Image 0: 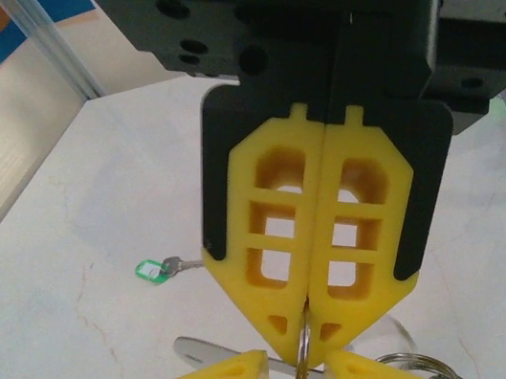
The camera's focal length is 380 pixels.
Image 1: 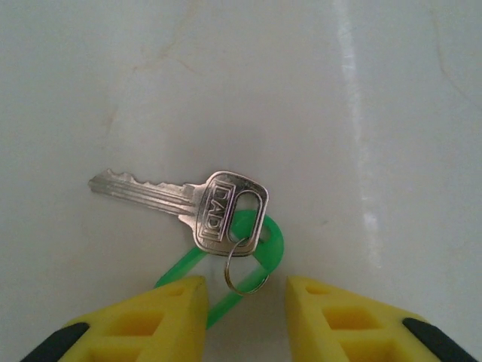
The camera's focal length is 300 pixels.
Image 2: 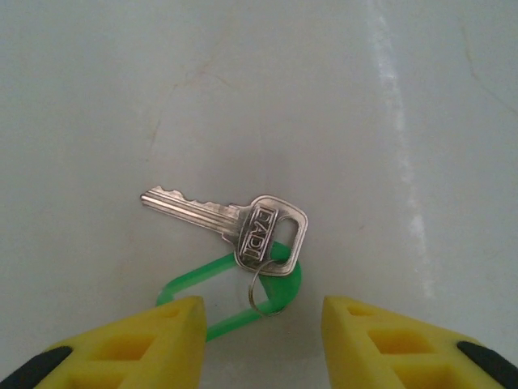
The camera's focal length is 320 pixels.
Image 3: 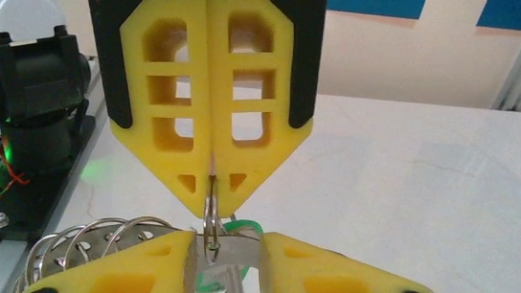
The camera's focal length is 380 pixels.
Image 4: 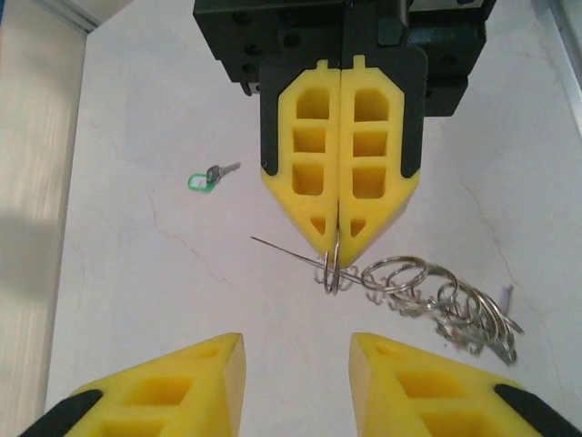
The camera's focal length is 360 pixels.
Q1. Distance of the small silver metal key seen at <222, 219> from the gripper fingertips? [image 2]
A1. ~3.1 cm

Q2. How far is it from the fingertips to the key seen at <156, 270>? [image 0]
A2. ~34.4 cm

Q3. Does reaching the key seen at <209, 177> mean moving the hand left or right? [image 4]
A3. left

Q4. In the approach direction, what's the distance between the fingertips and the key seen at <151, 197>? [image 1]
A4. ~0.9 cm

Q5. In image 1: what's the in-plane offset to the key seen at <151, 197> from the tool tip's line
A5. left by 2.9 cm; up by 2.8 cm

